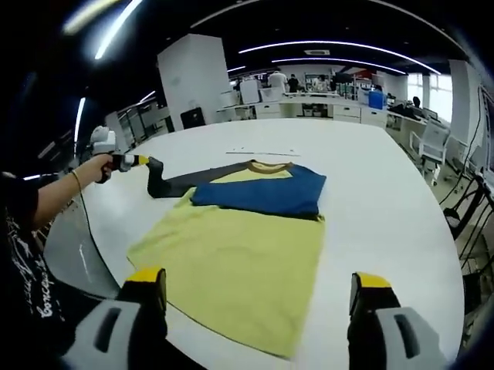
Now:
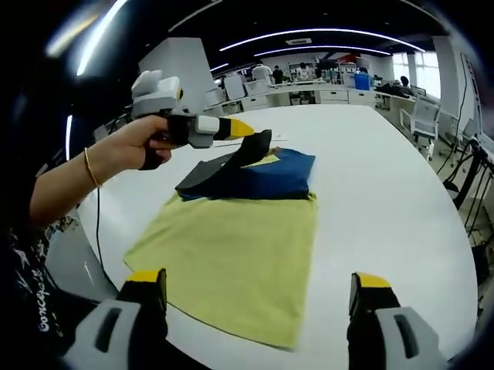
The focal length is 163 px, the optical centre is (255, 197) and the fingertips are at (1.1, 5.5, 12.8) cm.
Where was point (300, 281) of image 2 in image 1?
[303, 298]
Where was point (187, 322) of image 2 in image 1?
[187, 323]
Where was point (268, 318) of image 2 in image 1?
[269, 329]
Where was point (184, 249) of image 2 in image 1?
[189, 253]
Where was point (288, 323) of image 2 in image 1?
[288, 334]
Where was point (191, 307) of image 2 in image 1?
[192, 309]
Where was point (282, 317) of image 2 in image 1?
[283, 329]
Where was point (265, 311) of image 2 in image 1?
[266, 322]
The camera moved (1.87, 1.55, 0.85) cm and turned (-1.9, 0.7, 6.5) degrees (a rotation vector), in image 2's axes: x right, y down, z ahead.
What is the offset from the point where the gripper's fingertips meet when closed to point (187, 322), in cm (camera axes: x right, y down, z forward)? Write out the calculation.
In image 1: (187, 323)
Lens distortion: too large to triangulate
Depth by eye ≈ 15.3 cm
Right of the camera ≈ -8.8 cm
Down from the camera ≈ 16.5 cm
From the fingertips = (right, down, depth) - fingertips = (-8.8, 16.5, 15.3) - (1.1, 5.5, 12.8) = (-9.9, 11.0, 2.5) cm
Between the fingers? no
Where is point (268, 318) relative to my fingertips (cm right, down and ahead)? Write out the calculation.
In image 1: (269, 329)
Lens distortion: too large to triangulate
Depth by eye ≈ 14.6 cm
Right of the camera ≈ 1.5 cm
Down from the camera ≈ 13.7 cm
From the fingertips = (right, down, depth) - fingertips = (1.5, 13.7, 14.6) - (1.1, 5.5, 12.8) = (0.4, 8.2, 1.8) cm
Between the fingers? no
